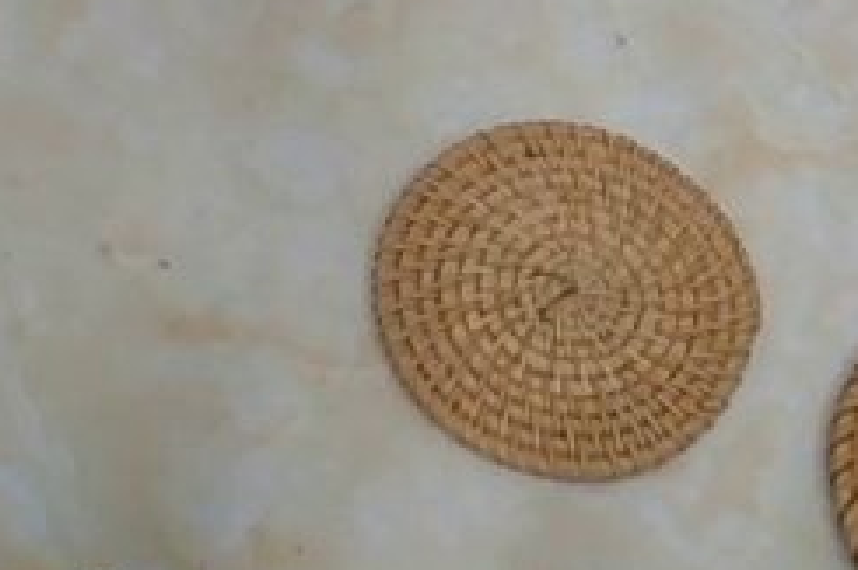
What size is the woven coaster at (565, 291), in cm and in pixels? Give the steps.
Actual size ≈ 9.7 cm
Opposite edges: (428, 166), (698, 436)
Size in pixels = √((698 - 428)² + (436 - 166)²) = 382 px
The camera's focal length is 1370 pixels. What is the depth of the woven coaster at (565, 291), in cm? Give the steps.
Distance from the camera = focal length · actual size / size in pixels = 1370 · 9.7 / 382 = 34.8 cm
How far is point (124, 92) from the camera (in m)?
0.348
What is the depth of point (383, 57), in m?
0.365
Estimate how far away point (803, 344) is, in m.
0.358
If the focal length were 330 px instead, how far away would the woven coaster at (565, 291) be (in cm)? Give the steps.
Distance from the camera = focal length · actual size / size in pixels = 330 · 9.7 / 382 = 8.4 cm
